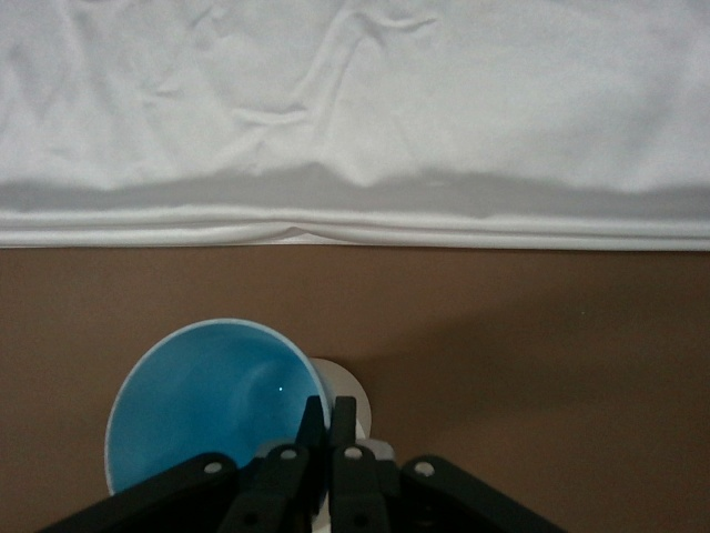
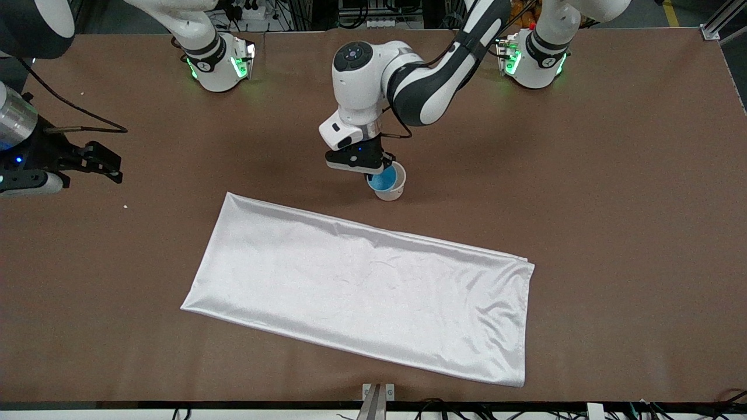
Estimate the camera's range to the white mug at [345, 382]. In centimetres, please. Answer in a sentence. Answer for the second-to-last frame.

It's about 30.7 centimetres away.

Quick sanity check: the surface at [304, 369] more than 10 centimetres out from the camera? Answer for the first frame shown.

yes

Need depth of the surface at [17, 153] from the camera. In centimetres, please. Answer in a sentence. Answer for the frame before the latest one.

That's 34.7 centimetres.

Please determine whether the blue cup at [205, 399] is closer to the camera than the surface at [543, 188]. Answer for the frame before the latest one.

yes

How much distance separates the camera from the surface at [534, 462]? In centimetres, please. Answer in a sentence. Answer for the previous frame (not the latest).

I'd say 30.6 centimetres.

